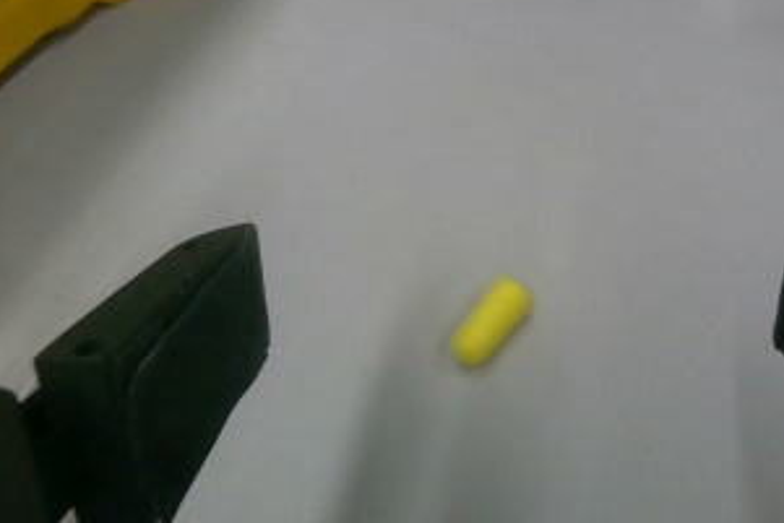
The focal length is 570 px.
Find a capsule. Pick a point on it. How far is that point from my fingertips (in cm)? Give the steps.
Where the fingertips would meet: at (509, 248), depth ~ 11.4 cm
Capsule: at (490, 323), depth ~ 14.8 cm
Ahead = object depth - fingertip depth = 14.8 - 11.4 = 3.4 cm
Right of the fingertips ~ -0.2 cm
Down from the fingertips ~ 2.2 cm
Straight-line distance = sqrt(ahead**2 + right**2 + down**2) = sqrt(3.4**2 + (-0.2)**2 + 2.2**2) = 4.1 cm
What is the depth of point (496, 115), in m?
0.21
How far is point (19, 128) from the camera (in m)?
0.20
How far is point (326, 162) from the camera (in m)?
0.19
